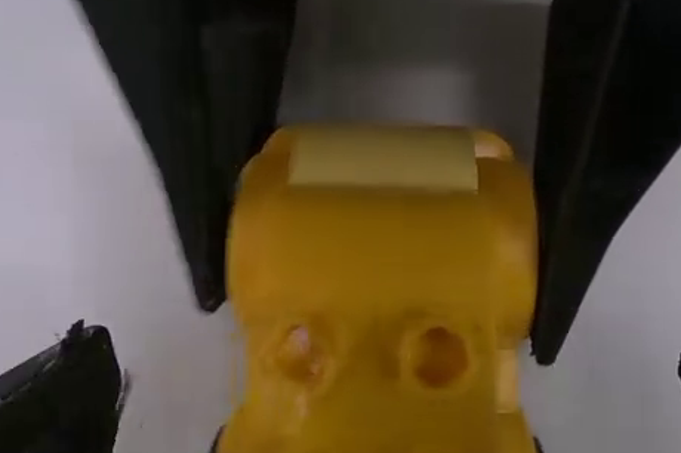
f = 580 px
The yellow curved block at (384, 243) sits 9 centimeters from the camera.
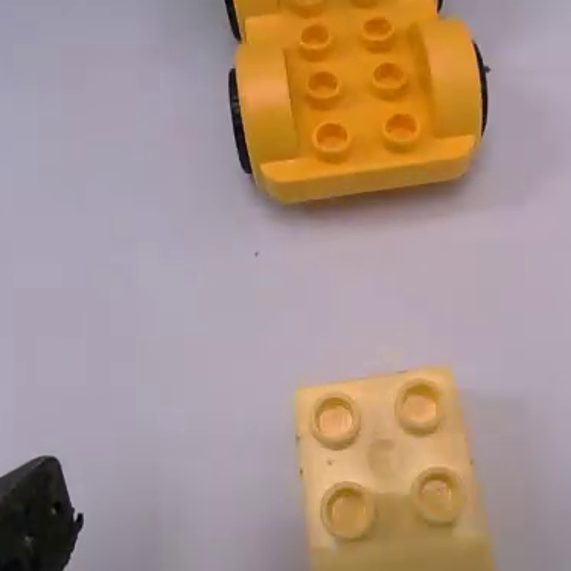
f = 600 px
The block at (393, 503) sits 10 centimeters from the camera.
